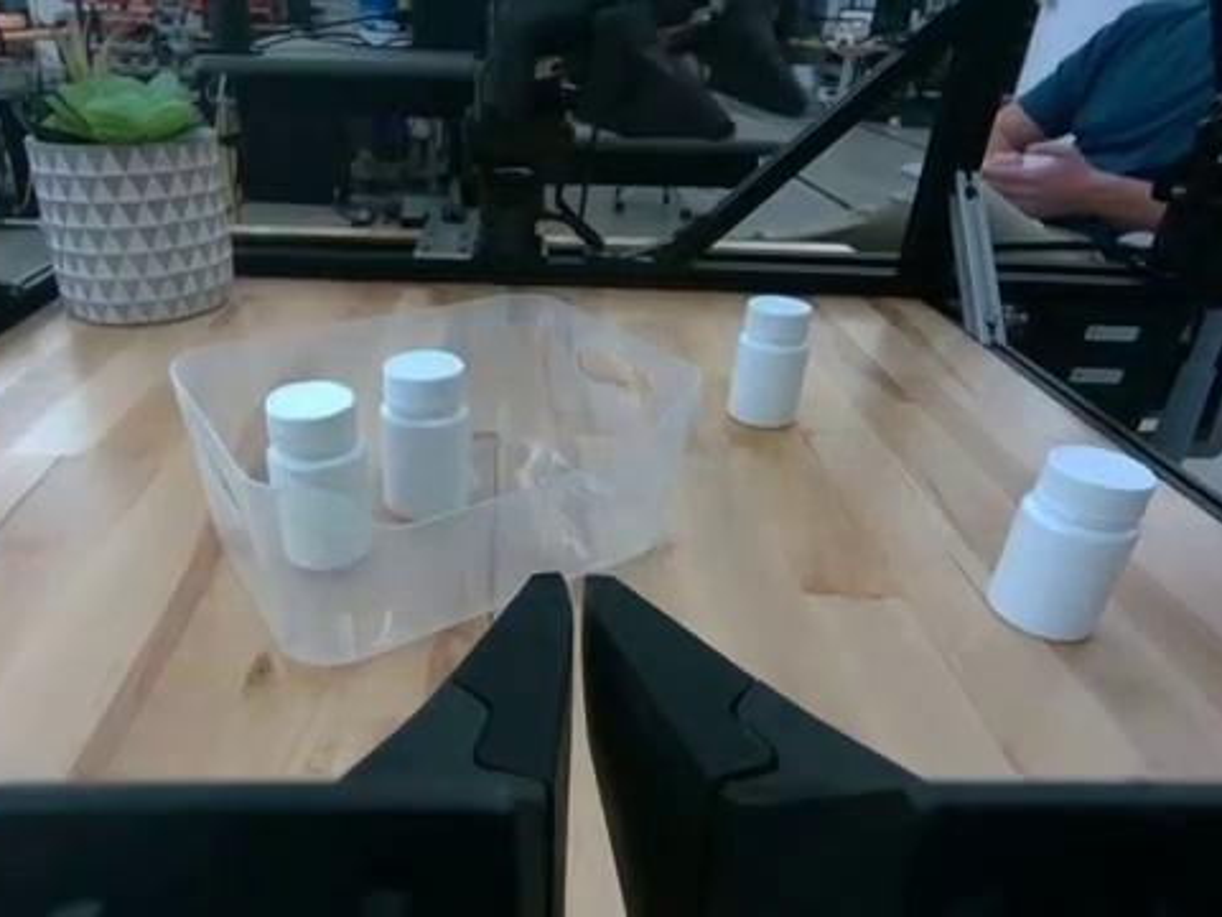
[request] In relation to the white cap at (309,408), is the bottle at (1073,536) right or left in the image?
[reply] right
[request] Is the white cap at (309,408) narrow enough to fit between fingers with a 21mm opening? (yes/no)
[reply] no
